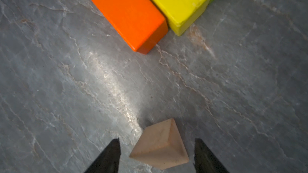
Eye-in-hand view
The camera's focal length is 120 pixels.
### From the jaws, how far left or right is the brick rectangle at (146, 2) in centimetres? Answer in JSON. Use signs: + is right.
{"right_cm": -0.7}

### How far does the TCP still need to travel forward to reach the level of the brick rectangle at (146, 2) in centimetres? Answer in JSON.
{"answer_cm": 3.0}

### How far above or below the gripper's pointing line does the brick rectangle at (146, 2) sit in the in-hand camera in centimetres? Answer in JSON. Use signs: + is down.
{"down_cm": -9.2}

